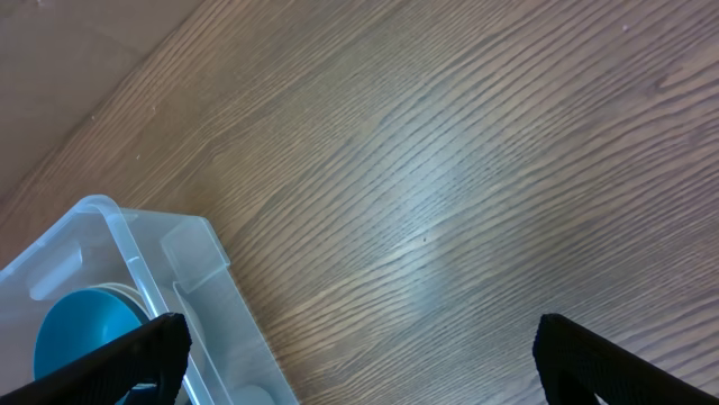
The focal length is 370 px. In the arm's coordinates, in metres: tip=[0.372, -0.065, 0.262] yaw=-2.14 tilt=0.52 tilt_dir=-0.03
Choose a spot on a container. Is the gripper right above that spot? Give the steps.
Container: at (148, 251)
Spot straight below the gripper: (435, 240)
Gap right in the picture ~ -0.245 m
Gap up in the picture ~ -0.009 m
Picture right, in the arm's axes = (cos(yaw), sin(yaw)) = (cos(-2.14), sin(-2.14)) = (-0.539, -0.842)
Picture up, in the arm's axes = (-sin(yaw), cos(yaw)) = (0.842, -0.539)
Move = gap right * picture right + gap up * picture up = -0.245 * (-0.539, -0.842) + (-0.009) * (0.842, -0.539) = (0.124, 0.211) m
New position = tip + move = (0.372, -0.065) + (0.124, 0.211) = (0.496, 0.146) m
Length of the move = sqrt(0.124**2 + 0.211**2) = 0.245 m
Lined up (within 0.02 m)? 0.245 >= 0.02, so no
